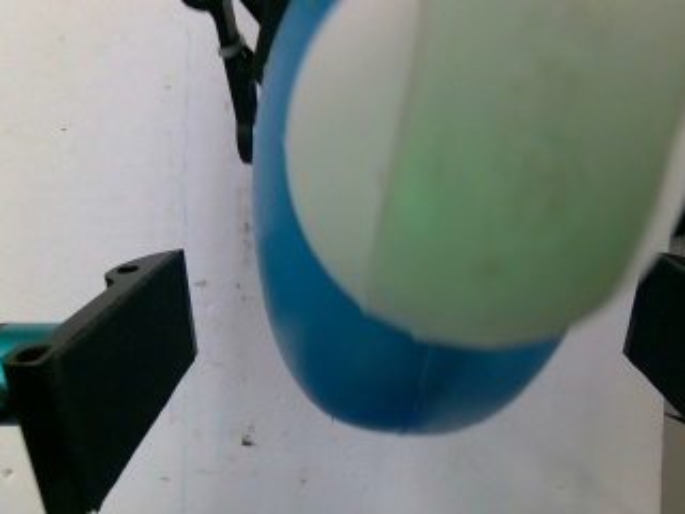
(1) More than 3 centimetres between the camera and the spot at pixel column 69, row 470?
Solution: Yes.
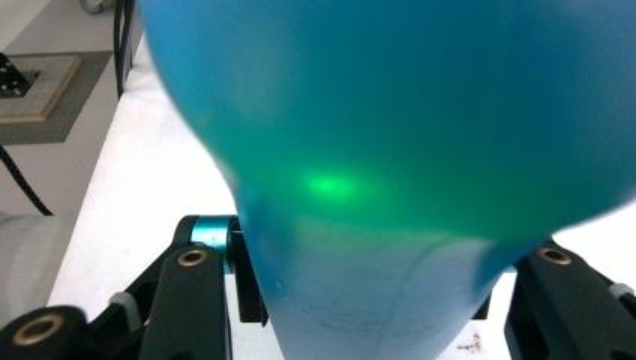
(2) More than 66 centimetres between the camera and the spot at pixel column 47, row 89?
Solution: Yes.
